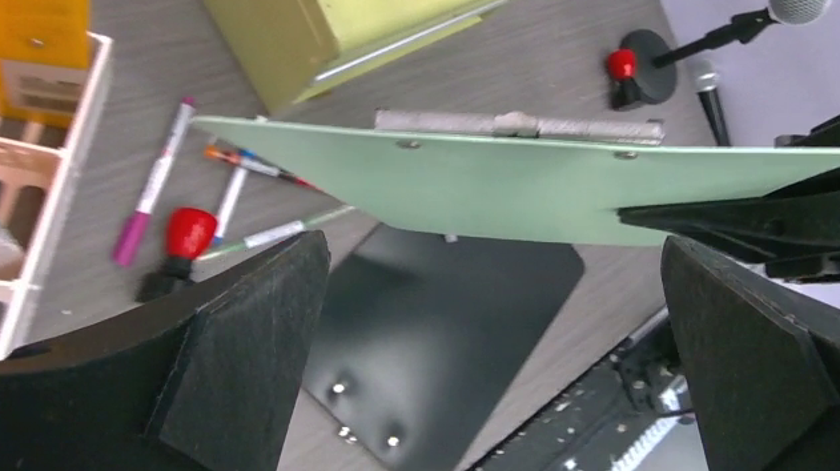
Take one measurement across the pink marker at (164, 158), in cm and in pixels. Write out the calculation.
Physical size ≈ 14.0 cm
Opposite edges: (119, 263), (191, 99)
Size in the image = √((191 - 119)² + (263 - 99)²) = 179 px
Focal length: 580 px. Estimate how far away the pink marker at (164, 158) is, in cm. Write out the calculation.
Depth = focal length · physical size / size in the image = 580 · 14.0 / 179 = 45.4 cm
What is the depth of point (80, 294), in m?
0.413
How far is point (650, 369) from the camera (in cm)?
70.5
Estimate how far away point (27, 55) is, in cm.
33.7
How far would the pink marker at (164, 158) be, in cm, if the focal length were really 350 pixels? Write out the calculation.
Depth = focal length · physical size / size in the image = 350 · 14.0 / 179 = 27.4 cm
